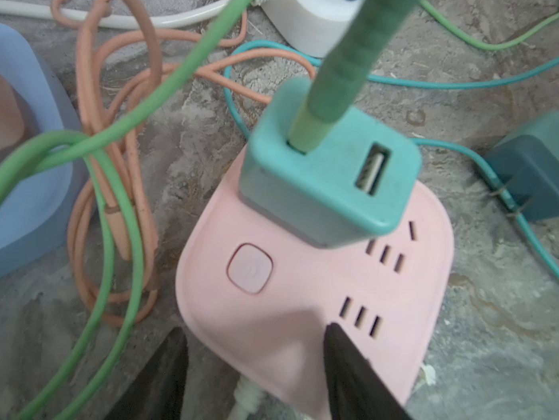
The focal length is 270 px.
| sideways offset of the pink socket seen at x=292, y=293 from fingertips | 1.4 cm to the right |
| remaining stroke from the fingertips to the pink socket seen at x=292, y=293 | 0.9 cm |
